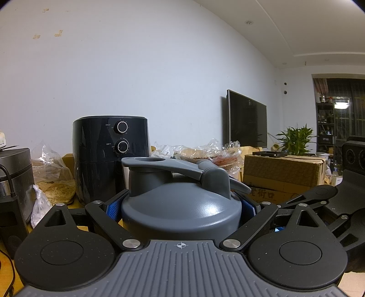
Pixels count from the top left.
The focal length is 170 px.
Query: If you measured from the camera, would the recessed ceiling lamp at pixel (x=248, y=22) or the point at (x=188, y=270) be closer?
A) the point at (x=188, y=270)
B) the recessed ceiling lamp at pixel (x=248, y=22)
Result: A)
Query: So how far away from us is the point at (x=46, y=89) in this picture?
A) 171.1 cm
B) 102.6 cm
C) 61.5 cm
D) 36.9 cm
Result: C)
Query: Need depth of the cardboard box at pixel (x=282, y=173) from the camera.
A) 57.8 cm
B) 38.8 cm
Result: B)
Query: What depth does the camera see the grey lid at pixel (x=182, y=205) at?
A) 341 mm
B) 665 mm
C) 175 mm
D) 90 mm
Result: D)
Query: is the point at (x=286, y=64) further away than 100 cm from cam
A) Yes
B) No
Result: A)
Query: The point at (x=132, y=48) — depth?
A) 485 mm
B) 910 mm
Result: B)
